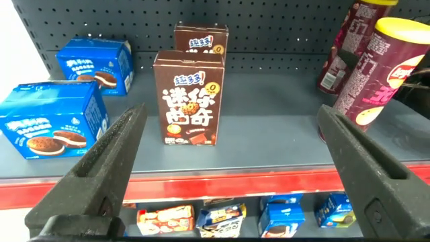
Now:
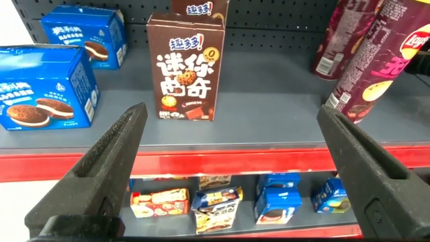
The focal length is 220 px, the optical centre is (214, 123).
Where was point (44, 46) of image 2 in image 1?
[60, 82]
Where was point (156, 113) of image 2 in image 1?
[162, 139]
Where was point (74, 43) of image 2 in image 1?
[86, 73]
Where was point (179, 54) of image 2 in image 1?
[182, 89]
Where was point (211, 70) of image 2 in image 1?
[213, 102]
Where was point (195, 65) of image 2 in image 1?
[198, 98]
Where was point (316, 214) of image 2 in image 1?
[319, 229]
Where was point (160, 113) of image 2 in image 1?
[166, 139]
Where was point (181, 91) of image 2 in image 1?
[185, 120]
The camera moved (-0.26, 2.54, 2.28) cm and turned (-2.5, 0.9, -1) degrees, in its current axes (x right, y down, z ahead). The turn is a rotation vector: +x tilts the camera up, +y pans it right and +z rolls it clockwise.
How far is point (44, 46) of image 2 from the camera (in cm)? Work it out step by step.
Same point in image 1: (60, 82)
Lens distortion: small
With the camera's turn undone = (60, 82) rotated by (2.5, -0.9, 1) degrees = (54, 69)
Parallax in y = 69 - 46 = 23 px
Pixels from centre = 69 - 123 = -54 px
Depth = (focal length * move down - pixels from centre * move ahead) / parallax = (220 * 2.54 - (-54) * 2.28) / 23 = (558.8 - (-123.12)) / 23 = 681.92 / 23 = 29.6 cm
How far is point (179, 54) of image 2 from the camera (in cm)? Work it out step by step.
Same point in image 1: (182, 89)
Lens distortion: small
With the camera's turn undone = (182, 89) rotated by (2.5, -0.9, 1) degrees = (179, 78)
Parallax in y = 78 - 54 = 24 px
Pixels from centre = 78 - 123 = -45 px
Depth = (focal length * move down - pixels from centre * move ahead) / parallax = (220 * 2.54 - (-45) * 2.28) / 24 = (558.8 - (-102.6)) / 24 = 661.4 / 24 = 27.6 cm
